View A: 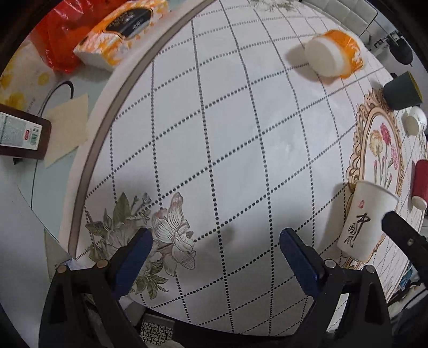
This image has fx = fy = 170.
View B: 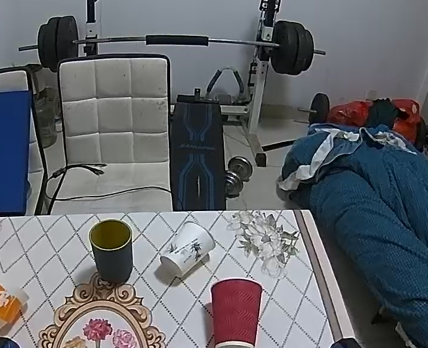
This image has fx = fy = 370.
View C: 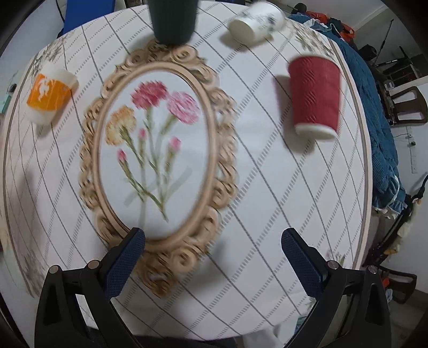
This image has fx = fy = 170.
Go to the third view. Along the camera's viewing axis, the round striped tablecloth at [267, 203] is 20 cm out.
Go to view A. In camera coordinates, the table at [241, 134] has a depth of 16 cm.
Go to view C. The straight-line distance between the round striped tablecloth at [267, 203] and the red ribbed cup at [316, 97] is 15 cm.
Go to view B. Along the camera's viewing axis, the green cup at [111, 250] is 55 cm out.
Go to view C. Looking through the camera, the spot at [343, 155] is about 23 cm away.
